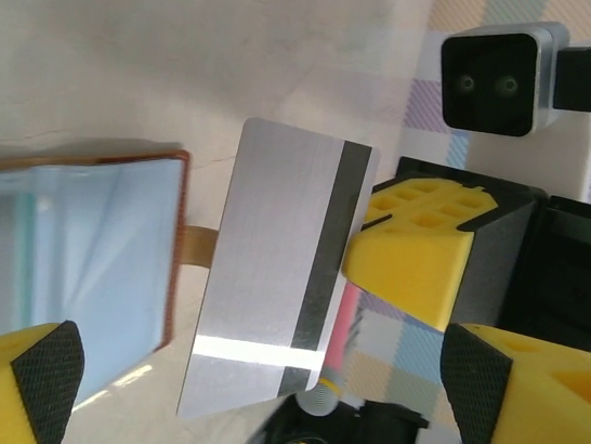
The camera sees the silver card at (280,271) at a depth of 12.5cm.
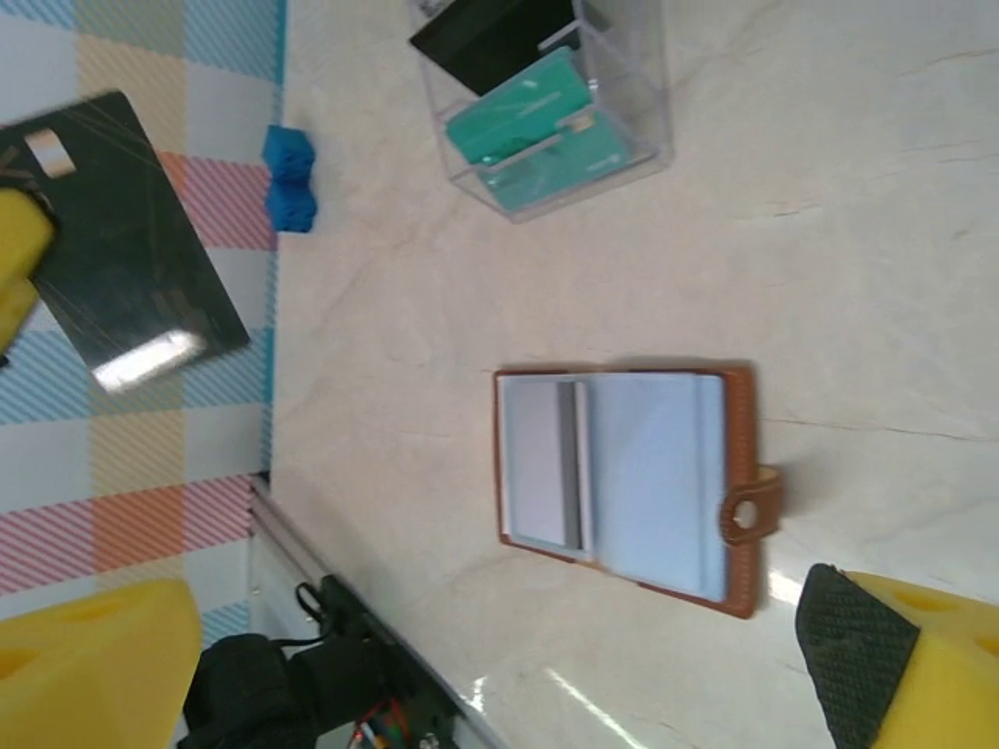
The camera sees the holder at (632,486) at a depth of 28.4cm.
